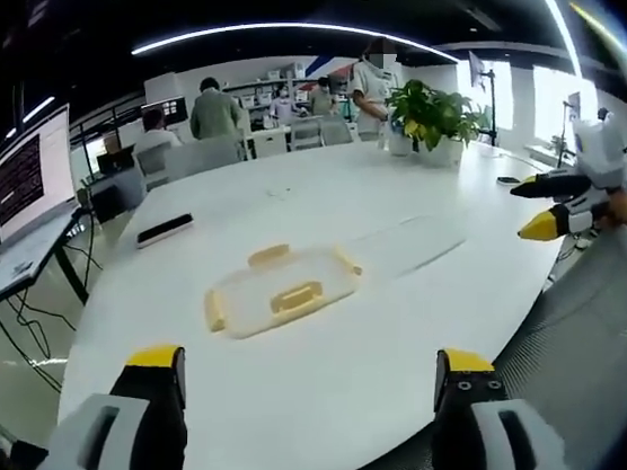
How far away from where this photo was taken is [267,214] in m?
0.52

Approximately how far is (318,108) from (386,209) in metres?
4.14

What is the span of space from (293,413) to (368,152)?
3.621ft

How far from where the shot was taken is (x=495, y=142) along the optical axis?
184.8 centimetres

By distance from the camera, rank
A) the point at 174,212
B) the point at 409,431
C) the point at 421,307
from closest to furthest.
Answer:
the point at 409,431 < the point at 421,307 < the point at 174,212

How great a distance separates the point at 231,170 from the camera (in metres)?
1.00

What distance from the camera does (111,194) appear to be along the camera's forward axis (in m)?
2.94

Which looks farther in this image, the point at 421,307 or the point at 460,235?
the point at 460,235

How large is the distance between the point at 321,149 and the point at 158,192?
0.86m

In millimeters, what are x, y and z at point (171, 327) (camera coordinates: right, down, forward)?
(-179, 116, 247)

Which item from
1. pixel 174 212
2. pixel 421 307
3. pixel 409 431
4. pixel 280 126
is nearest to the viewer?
pixel 409 431

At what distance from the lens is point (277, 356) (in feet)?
0.70

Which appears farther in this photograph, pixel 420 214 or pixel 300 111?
pixel 300 111

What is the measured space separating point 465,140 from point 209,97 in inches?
100.78

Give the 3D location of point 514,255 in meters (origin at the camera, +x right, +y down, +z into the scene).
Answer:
(0.345, 0.032, 0.300)

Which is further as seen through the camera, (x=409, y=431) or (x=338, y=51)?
(x=338, y=51)

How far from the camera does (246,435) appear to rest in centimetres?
13.9

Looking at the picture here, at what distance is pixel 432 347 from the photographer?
0.20 meters

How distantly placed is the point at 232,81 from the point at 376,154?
4.74 meters

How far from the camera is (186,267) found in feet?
1.18

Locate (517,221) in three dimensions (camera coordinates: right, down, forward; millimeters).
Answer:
(465, -34, 397)

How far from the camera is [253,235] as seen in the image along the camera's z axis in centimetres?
44.0

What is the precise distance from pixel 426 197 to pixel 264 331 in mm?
480
